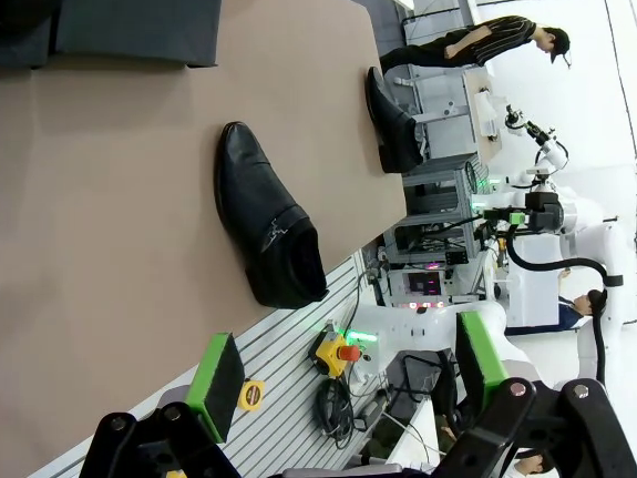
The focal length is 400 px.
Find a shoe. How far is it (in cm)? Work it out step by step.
Location: (275, 234)
Opposite edges: (224, 127), (304, 306)
Size in the image = √((304 − 224)² + (306 − 127)²) = 196 px
Real size ≈ 27.0 cm
Distance from the camera = focal length × real size ÷ size in the image = 400 × 27.0 ÷ 196 = 55.1 cm
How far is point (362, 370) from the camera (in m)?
1.047
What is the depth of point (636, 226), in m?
3.383
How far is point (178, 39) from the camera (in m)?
0.395
